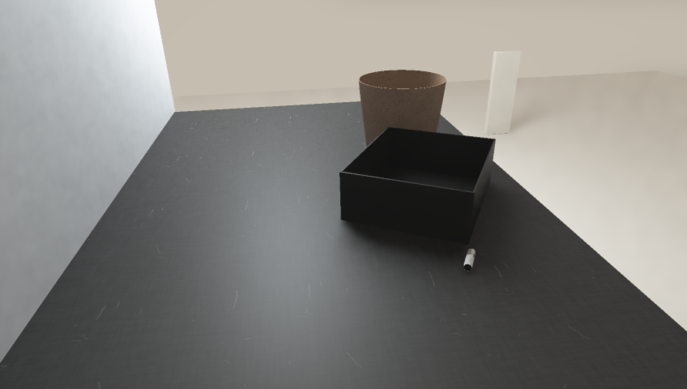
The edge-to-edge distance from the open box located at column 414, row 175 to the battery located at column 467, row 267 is 32 millimetres.
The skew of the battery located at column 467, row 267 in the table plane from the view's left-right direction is 69°.
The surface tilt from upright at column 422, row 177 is 90°.
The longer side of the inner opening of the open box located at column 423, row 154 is 290 millimetres.
